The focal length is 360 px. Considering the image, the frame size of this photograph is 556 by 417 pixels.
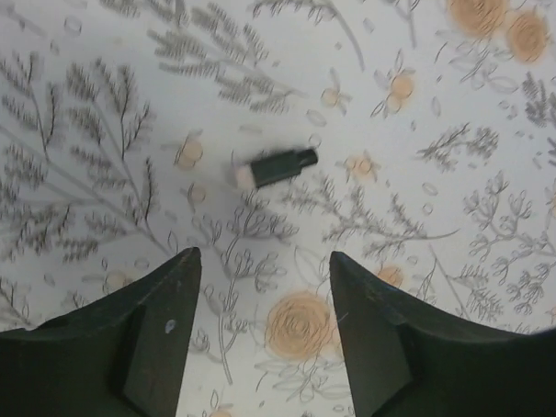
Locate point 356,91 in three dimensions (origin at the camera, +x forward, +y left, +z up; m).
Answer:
(0.186, -0.040, 0.060)

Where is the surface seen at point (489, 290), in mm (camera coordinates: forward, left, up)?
(229, -134, -52)

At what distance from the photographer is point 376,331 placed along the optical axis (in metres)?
0.086

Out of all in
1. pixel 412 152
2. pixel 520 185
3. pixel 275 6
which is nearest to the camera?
pixel 275 6

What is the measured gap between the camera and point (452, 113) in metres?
0.204

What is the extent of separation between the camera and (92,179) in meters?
0.156

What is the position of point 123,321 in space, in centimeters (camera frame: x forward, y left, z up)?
(7.6, 3.3, -2.4)

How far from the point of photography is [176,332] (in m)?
0.111

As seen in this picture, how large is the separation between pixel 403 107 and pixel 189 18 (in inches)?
4.57

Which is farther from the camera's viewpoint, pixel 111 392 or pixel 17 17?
pixel 17 17

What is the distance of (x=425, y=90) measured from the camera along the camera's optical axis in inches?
7.77

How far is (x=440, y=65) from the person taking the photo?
19.8 cm

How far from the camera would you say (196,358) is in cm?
17.9

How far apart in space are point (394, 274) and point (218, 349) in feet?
0.348

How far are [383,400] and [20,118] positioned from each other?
0.166 metres

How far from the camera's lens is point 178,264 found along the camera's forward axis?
0.401ft

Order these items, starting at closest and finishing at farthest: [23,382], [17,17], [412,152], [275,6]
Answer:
[23,382] < [17,17] < [275,6] < [412,152]

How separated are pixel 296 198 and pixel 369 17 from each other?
3.86 inches

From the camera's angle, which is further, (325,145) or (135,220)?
(325,145)

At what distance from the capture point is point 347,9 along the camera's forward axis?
7.05 inches

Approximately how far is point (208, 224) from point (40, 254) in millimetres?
74

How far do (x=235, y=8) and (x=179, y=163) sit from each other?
0.075 m

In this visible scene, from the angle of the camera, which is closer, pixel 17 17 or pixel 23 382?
pixel 23 382
